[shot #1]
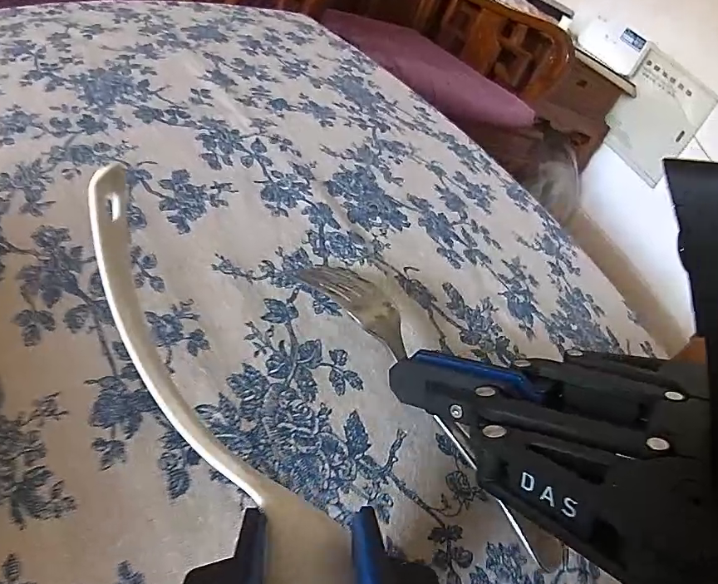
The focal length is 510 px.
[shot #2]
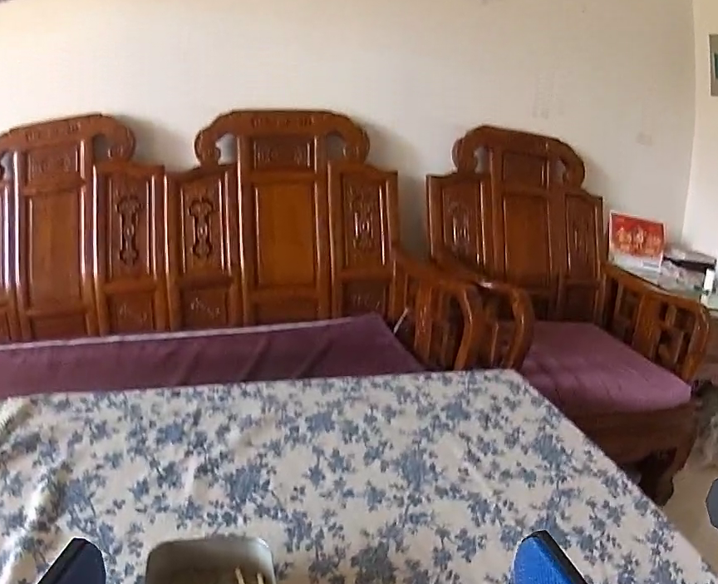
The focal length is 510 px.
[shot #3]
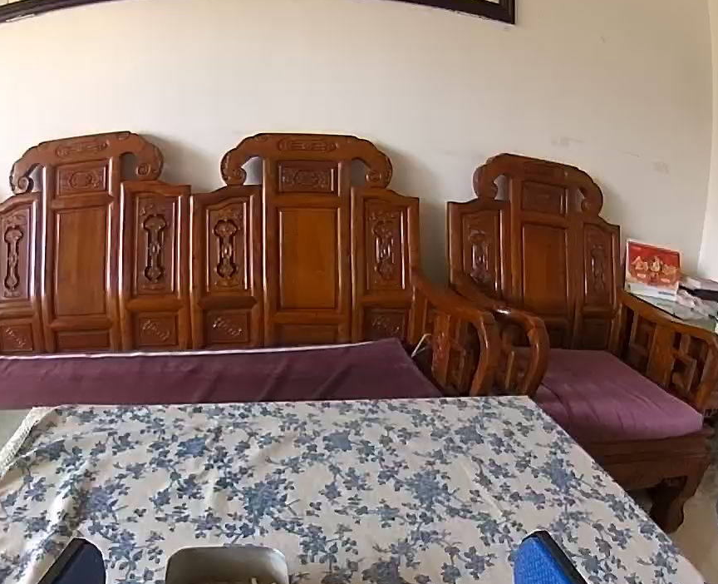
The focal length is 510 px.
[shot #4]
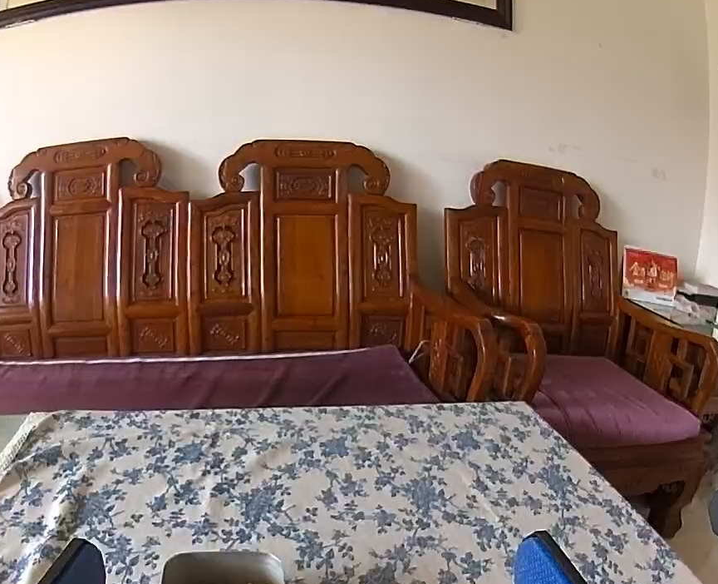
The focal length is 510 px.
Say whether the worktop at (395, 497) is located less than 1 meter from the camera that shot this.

yep

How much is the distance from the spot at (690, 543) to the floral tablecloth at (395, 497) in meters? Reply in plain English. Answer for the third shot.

Going straight from the spot at (690, 543) to the floral tablecloth at (395, 497) covers 1.248 meters.

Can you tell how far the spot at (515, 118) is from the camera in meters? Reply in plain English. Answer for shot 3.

The spot at (515, 118) lies at roughly 1.656 meters from the camera.

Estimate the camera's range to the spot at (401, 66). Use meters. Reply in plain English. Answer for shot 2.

In camera coordinates, the spot at (401, 66) has a depth of 1.539 meters.

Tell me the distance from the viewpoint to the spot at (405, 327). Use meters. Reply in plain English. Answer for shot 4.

Relative to the camera, the spot at (405, 327) sits at a depth of 1.593 meters.

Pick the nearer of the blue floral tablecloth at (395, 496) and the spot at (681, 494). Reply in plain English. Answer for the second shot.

Looking at the blue floral tablecloth at (395, 496) and the spot at (681, 494), the camera sits closer to the blue floral tablecloth at (395, 496).

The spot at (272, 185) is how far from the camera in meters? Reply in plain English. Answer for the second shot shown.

The distance between the lens and the spot at (272, 185) is 1.486 meters.

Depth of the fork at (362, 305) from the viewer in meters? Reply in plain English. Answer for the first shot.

By my estimate, the fork at (362, 305) is 0.237 meters from the camera.

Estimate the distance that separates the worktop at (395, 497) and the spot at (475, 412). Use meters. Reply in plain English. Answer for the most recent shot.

Between the worktop at (395, 497) and the spot at (475, 412), the distance is 0.341 meters.

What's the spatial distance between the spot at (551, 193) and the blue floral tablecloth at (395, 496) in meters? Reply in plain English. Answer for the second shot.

The spot at (551, 193) and the blue floral tablecloth at (395, 496) sit about 1.393 meters from each other.

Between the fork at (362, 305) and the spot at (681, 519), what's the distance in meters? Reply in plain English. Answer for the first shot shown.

As the crow flies, the fork at (362, 305) to the spot at (681, 519) is 0.165 meters.

